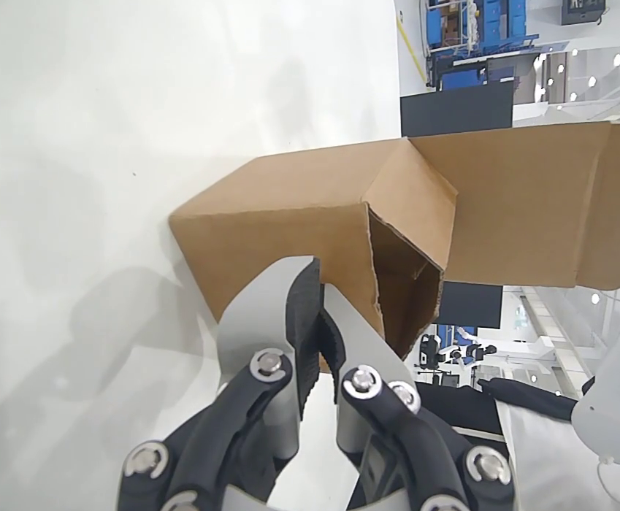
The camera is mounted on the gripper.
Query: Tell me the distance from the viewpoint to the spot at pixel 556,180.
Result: 157mm.
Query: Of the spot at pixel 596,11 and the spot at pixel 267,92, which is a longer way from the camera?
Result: The spot at pixel 596,11.
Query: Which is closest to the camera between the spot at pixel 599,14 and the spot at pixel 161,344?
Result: The spot at pixel 161,344.
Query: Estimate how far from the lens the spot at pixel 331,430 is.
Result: 304mm.
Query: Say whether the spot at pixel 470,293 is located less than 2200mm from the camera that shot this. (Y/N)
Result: Y.
